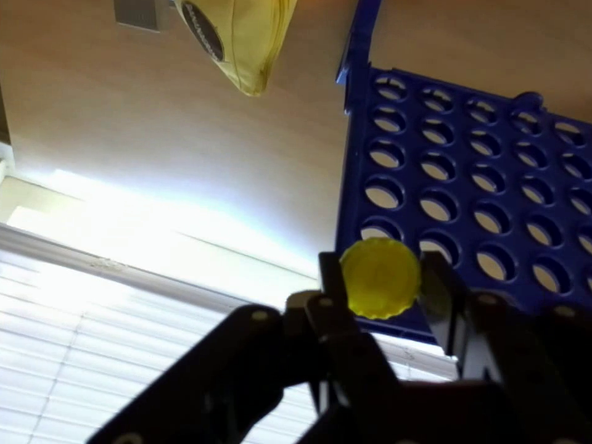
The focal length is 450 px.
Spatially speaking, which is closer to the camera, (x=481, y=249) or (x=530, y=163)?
(x=481, y=249)

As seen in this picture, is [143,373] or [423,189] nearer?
[423,189]

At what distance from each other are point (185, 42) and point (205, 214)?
0.289 m

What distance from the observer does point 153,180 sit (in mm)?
597

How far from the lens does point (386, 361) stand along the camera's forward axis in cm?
9.4

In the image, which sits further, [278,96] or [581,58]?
[278,96]

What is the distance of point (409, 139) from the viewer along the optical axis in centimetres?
28.8

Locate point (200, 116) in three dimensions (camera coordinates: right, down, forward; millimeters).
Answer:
(-100, -111, 478)

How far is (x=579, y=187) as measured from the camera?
294 mm

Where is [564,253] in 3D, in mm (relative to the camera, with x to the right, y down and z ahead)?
(155, 18, 260)

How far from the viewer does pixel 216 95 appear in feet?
1.478

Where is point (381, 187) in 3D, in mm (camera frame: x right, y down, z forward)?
(50, -20, 263)

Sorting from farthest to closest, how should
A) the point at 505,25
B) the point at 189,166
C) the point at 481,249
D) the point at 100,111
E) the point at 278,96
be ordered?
the point at 189,166 → the point at 100,111 → the point at 278,96 → the point at 505,25 → the point at 481,249

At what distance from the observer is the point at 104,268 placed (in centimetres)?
64.5

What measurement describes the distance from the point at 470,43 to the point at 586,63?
9.1 cm

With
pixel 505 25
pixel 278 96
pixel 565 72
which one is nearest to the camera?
pixel 505 25

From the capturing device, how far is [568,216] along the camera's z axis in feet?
0.908

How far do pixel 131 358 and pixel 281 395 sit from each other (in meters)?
0.547

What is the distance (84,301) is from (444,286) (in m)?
0.590

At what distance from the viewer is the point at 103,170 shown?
59.7cm

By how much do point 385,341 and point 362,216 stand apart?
1.884 feet

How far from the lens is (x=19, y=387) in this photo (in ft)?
1.782

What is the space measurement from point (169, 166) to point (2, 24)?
21.4 centimetres
